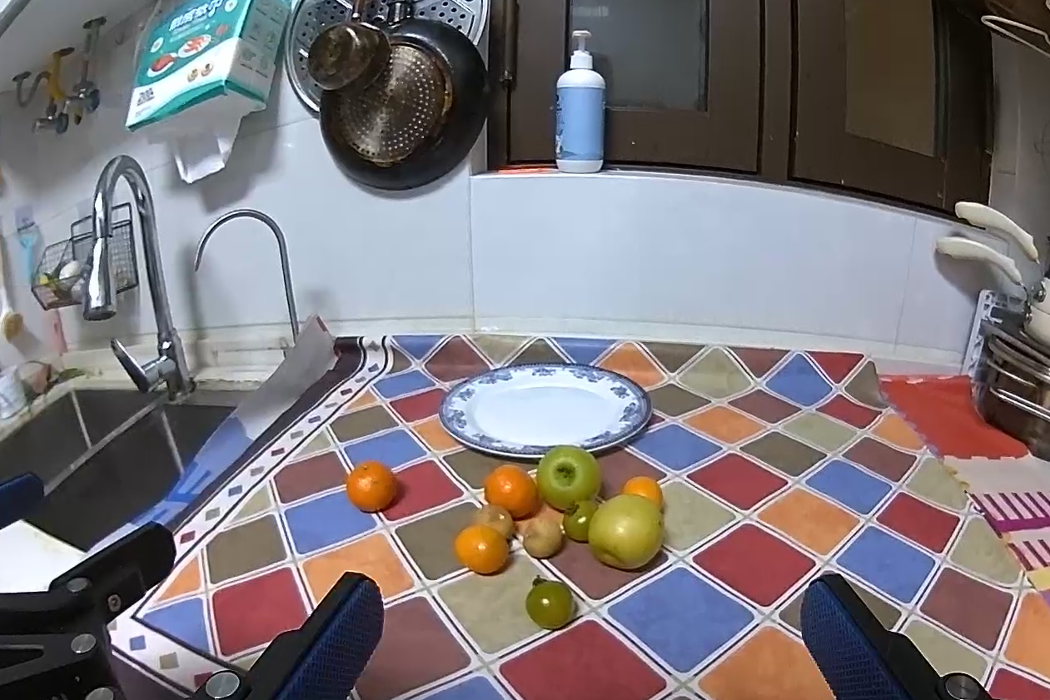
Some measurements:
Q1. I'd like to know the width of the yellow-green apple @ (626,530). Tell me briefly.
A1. Probably around 49 millimeters.

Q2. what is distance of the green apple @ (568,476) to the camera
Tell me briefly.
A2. Estimated at 380 millimeters.

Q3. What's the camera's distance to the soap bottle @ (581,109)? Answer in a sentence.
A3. Its depth is about 535 millimeters.

